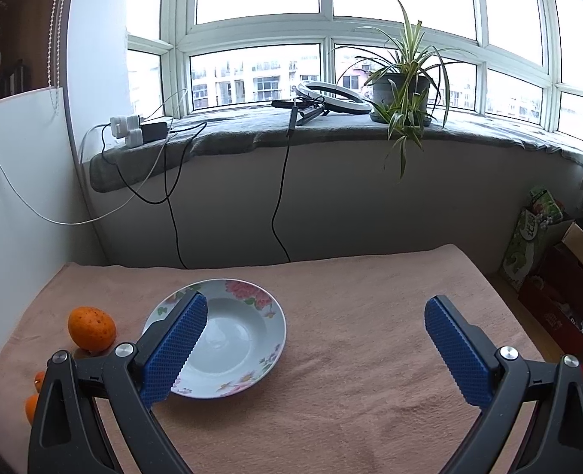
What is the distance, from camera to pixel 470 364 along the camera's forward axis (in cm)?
6.3

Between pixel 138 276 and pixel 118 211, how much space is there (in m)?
0.219

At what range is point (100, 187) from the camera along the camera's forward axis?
0.492 metres

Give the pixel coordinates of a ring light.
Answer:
[334,97]

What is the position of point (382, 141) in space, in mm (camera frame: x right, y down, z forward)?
(175, -184, 466)

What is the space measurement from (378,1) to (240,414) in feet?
4.989

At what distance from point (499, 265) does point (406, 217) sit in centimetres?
44.9

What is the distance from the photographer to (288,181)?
49.8cm

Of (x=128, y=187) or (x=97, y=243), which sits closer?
(x=128, y=187)

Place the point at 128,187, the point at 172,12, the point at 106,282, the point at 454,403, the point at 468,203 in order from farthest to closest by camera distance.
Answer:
the point at 172,12, the point at 468,203, the point at 128,187, the point at 106,282, the point at 454,403

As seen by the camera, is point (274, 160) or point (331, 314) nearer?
point (331, 314)

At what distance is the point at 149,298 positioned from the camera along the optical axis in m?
0.365

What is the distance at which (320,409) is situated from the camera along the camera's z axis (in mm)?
220

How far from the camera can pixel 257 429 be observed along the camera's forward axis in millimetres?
203

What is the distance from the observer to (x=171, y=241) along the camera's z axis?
55.4 cm

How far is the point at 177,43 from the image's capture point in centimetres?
90.0

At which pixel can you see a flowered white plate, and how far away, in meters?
[265, 327], 0.299 meters

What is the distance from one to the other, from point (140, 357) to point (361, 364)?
0.251m

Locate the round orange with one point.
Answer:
[91,329]

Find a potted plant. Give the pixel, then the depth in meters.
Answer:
(402,86), 0.381 meters

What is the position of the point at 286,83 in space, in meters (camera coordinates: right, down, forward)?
(-0.035, -0.721, 1.095)
